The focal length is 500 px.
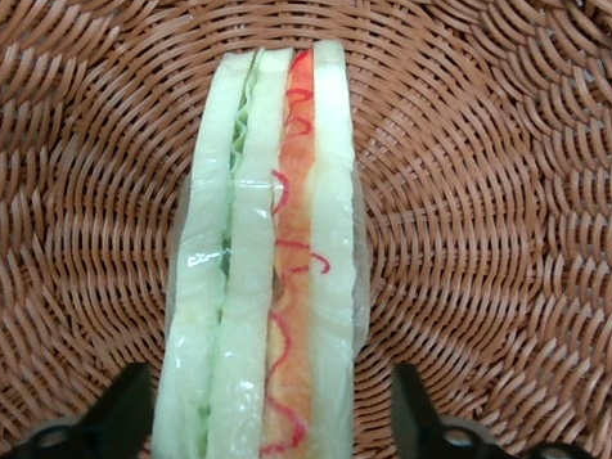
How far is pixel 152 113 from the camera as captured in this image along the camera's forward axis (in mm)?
204

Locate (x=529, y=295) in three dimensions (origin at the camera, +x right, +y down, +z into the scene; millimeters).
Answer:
(100, 29, 222)

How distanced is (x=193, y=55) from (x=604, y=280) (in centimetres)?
18.7

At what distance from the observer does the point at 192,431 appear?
0.117 meters

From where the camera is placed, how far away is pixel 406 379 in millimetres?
139

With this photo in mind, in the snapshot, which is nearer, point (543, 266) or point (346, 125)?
point (346, 125)

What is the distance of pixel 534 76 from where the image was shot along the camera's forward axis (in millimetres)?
186

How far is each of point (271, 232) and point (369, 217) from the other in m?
0.078

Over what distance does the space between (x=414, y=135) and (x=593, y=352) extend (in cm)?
11.2

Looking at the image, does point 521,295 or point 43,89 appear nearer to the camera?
point 43,89

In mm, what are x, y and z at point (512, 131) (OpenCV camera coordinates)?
(86, -41, 205)

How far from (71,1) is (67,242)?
0.329 ft

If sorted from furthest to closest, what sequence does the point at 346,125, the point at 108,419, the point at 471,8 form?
the point at 471,8 → the point at 346,125 → the point at 108,419

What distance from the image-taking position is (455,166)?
0.204 metres

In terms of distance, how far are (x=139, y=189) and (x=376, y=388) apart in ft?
0.458

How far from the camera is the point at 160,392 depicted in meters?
0.124

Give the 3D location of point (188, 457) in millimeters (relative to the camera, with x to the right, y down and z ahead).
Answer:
(-27, 52, 115)

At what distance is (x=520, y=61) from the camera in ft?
0.611

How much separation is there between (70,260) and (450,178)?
0.170m

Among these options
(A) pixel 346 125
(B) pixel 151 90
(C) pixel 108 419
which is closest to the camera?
(C) pixel 108 419

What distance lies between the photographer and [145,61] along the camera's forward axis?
20.0cm

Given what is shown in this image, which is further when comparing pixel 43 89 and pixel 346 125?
pixel 43 89

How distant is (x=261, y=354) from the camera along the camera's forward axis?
0.125 m
